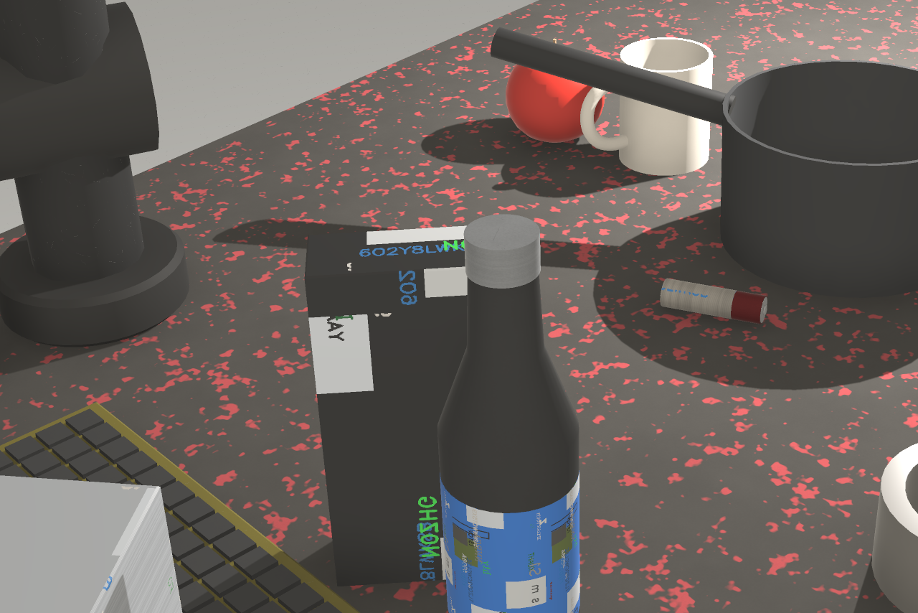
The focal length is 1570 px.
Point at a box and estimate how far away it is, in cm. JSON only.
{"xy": [385, 392], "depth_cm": 72.9}
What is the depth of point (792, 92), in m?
1.11
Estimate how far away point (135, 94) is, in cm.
94.0
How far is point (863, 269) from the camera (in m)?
1.00
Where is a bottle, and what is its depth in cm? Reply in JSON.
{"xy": [508, 441], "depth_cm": 63.6}
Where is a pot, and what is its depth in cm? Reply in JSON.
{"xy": [782, 192], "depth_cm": 99.0}
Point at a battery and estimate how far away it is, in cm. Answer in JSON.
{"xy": [713, 301], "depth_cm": 98.4}
